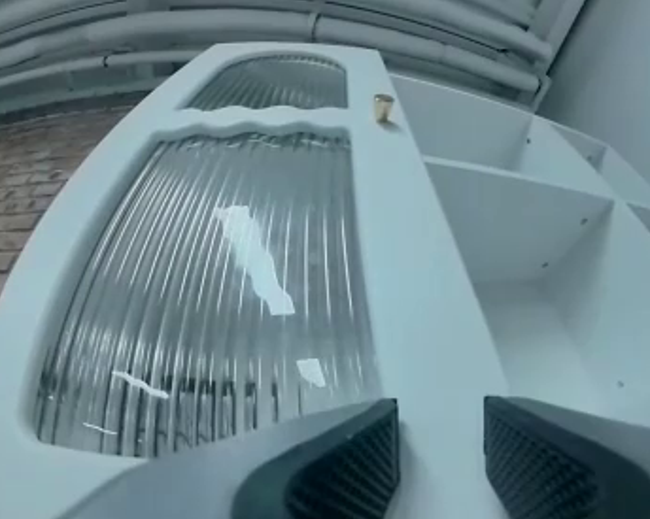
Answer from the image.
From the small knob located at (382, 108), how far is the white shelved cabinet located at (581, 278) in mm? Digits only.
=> 479
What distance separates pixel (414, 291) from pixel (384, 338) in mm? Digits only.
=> 27
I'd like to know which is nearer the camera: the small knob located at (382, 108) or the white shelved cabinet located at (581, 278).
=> small knob
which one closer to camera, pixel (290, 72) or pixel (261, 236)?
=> pixel (261, 236)
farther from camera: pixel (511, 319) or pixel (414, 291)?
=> pixel (511, 319)
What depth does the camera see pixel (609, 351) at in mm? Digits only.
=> 311
